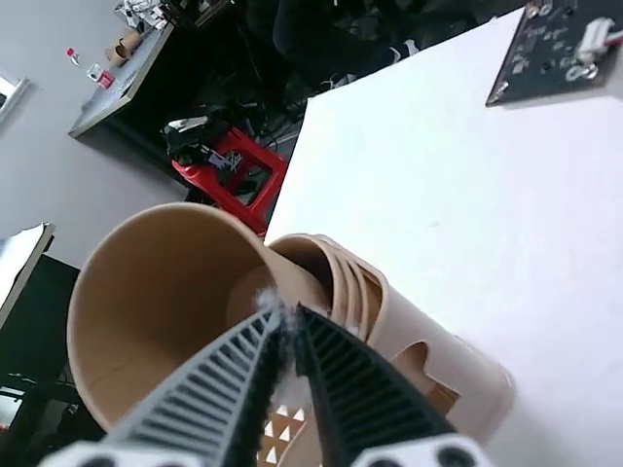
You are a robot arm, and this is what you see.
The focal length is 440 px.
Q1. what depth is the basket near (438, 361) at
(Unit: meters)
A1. 0.22 meters.

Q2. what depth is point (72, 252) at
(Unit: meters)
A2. 1.96 meters.

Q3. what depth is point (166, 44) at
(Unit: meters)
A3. 1.96 meters.

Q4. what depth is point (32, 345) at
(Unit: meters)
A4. 1.60 meters.

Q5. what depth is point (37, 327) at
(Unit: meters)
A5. 1.61 meters.

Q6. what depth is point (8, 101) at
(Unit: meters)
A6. 1.82 meters.

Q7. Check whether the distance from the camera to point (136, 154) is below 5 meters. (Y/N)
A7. Y.

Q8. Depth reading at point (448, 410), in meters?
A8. 0.24 meters.

